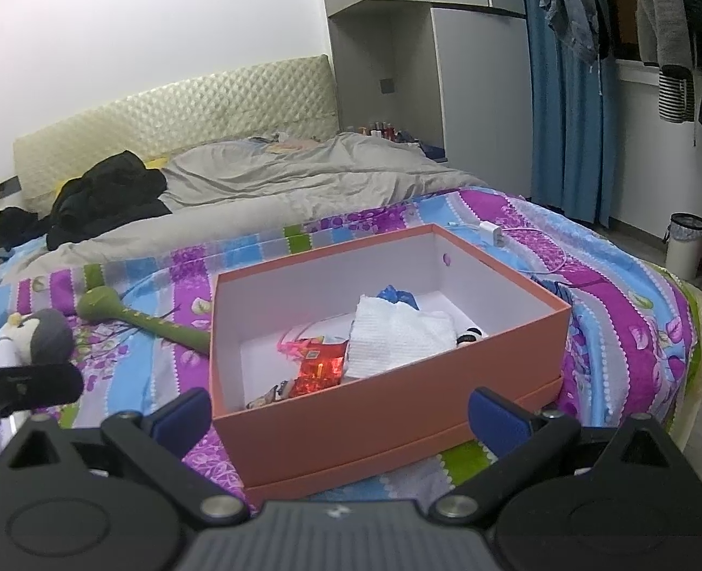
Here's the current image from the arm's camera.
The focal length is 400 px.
Looking through the camera, the red foil packet at (318, 374) is about 45.9cm away.
Looking through the camera, the grey-and-white penguin plush at (37, 339) is about 51.9cm away.
Looking through the camera, the open pink box at (388, 415) is about 32.4cm away.
Looking through the camera, the spot at pixel (235, 6) is about 176.6cm away.
Looking through the camera, the white cloth at (393, 333) is about 42.4cm away.
Looking through the camera, the green plush snake at (139, 319) is about 64.7cm away.
For the spot at pixel (162, 161) versus the spot at pixel (406, 479), closer to the camera is the spot at pixel (406, 479).
